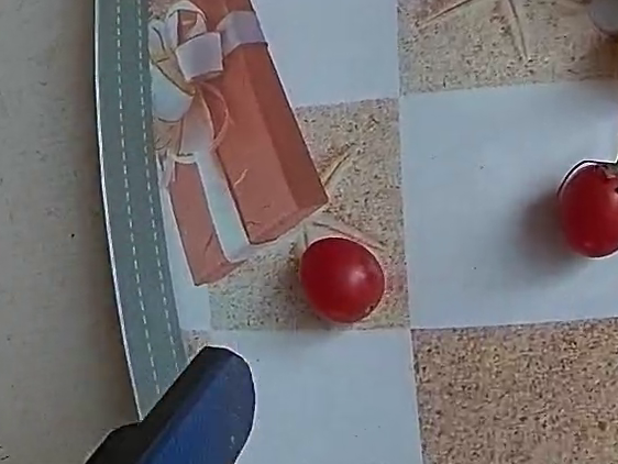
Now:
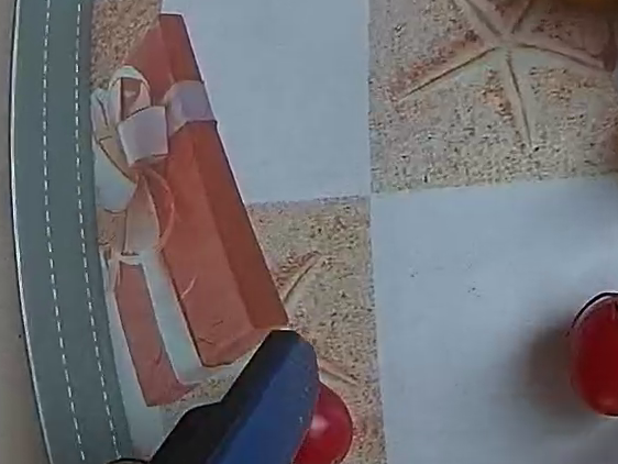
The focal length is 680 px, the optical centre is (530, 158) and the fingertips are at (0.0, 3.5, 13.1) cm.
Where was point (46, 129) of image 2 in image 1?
[119, 51]
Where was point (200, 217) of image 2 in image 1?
[252, 120]
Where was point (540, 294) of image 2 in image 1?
[534, 170]
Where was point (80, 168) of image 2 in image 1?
[143, 83]
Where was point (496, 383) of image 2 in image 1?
[500, 239]
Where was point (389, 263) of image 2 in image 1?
[414, 149]
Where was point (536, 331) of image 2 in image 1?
[531, 198]
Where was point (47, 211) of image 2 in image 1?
[121, 121]
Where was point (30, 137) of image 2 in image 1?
[108, 59]
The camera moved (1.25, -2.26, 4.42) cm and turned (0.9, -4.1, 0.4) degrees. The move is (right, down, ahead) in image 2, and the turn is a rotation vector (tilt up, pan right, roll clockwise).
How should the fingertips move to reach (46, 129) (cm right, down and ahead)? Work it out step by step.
Same point in image 1: (119, 51)
Lens distortion: too large to triangulate
Estimated depth ≈ 14.3 cm
Right of the camera ≈ -12.5 cm
Down from the camera ≈ -0.8 cm
Offset = (right, down, depth) - fingertips = (-12.5, -0.8, 14.3) - (0.0, 3.5, 13.1) = (-12.5, -4.3, 1.2) cm
Is that point where the fingertips would close? no
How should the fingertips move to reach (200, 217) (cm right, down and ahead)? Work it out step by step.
Same point in image 1: (252, 120)
Lens distortion: too large to triangulate
Estimated depth ≈ 15.6 cm
Right of the camera ≈ -8.3 cm
Down from the camera ≈ 1.5 cm
Offset = (right, down, depth) - fingertips = (-8.3, 1.5, 15.6) - (0.0, 3.5, 13.1) = (-8.3, -2.0, 2.5) cm
Is that point where the fingertips would close? no
